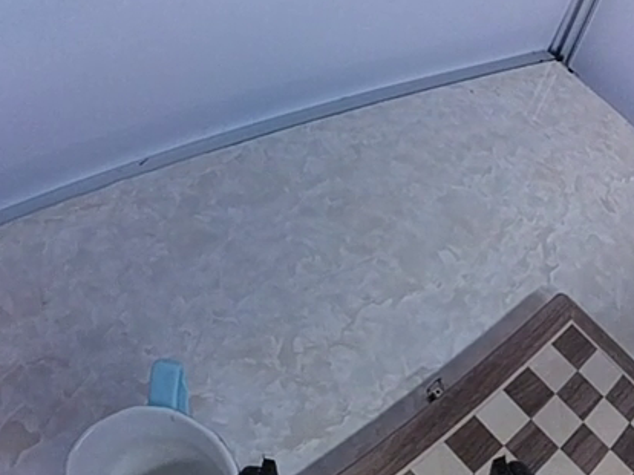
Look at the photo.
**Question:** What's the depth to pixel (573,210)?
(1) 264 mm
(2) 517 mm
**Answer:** 2

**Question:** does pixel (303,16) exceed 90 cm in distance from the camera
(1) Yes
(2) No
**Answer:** 2

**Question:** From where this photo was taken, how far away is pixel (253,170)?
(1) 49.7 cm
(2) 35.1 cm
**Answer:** 1

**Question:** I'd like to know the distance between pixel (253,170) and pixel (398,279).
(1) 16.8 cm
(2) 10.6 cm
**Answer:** 1

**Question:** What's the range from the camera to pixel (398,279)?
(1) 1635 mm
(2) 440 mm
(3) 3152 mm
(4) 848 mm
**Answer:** 2

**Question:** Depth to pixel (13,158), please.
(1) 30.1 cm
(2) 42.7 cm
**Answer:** 2

